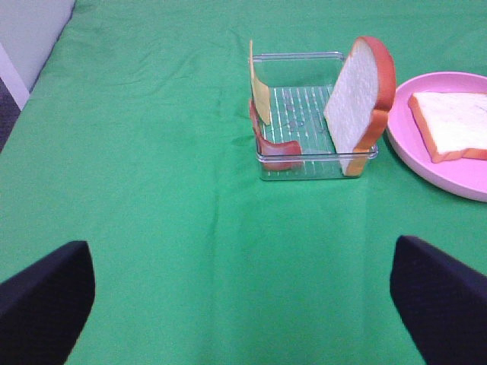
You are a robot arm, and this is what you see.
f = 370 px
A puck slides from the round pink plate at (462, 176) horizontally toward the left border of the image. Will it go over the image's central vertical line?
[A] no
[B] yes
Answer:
B
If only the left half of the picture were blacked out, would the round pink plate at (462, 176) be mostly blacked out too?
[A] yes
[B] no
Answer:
B
